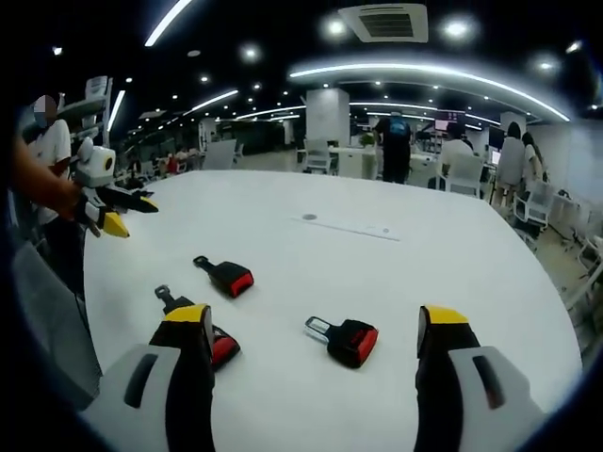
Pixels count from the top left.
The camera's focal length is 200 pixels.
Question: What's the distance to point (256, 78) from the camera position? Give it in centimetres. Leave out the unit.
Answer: 431.8

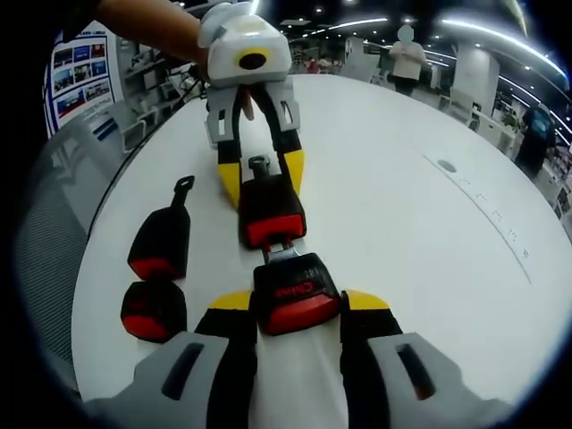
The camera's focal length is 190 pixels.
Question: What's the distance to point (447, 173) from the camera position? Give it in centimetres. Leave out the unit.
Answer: 23.5

